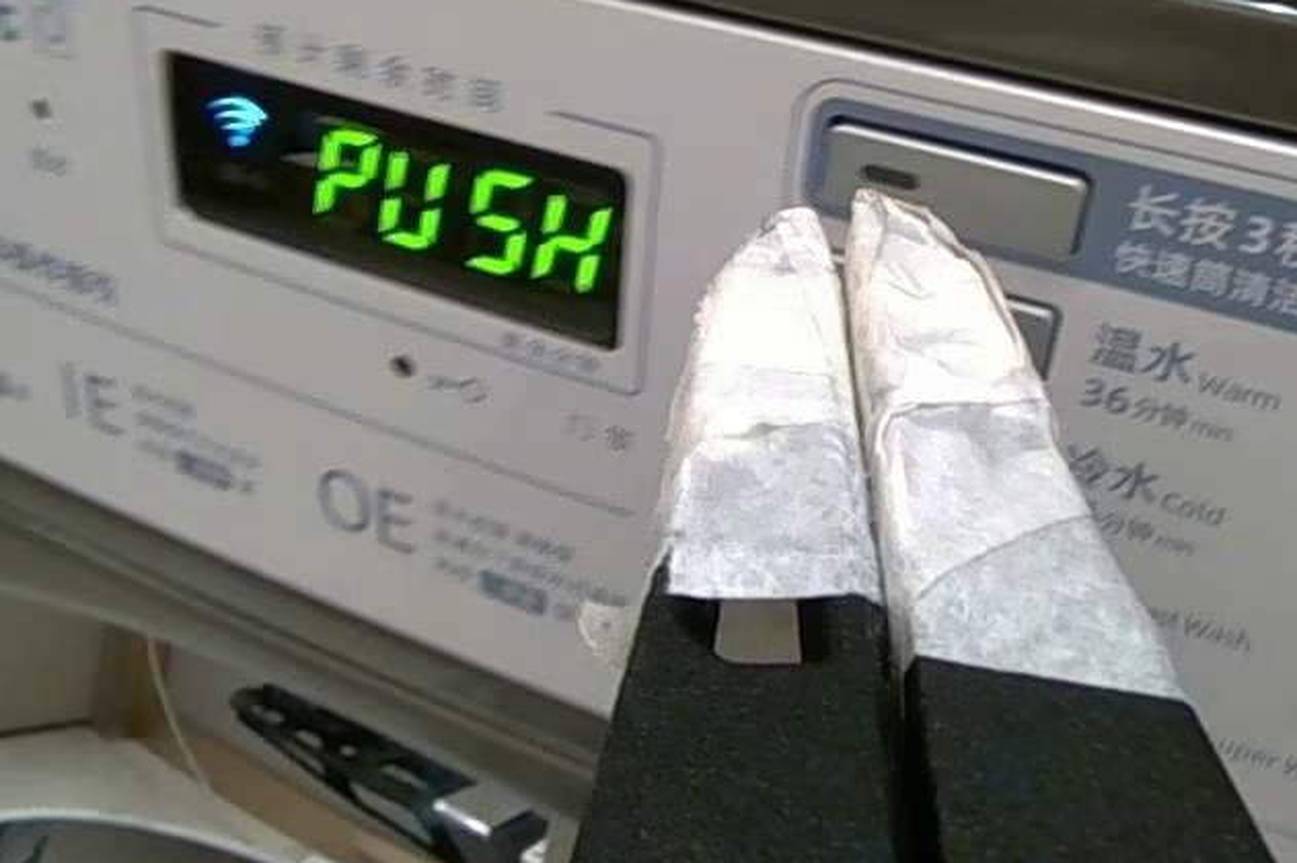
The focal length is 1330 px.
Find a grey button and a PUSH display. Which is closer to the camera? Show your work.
Grey button: pixel (960, 185), depth ≈ 14.9 cm
PUSH display: pixel (405, 216), depth ≈ 17.7 cm
Depths: 14.9 < 17.7
Closer to the camera: grey button
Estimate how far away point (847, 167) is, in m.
0.152
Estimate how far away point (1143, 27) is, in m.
0.136
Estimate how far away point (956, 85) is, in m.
0.144
